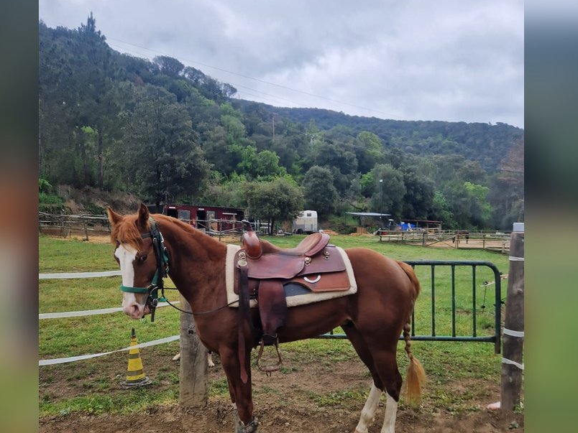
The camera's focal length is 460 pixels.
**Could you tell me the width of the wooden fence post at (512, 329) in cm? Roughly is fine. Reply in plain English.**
Something like 14cm.

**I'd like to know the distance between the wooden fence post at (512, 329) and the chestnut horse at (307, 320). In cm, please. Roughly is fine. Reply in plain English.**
~162cm

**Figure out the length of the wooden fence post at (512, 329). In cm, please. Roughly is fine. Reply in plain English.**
Around 136cm long.

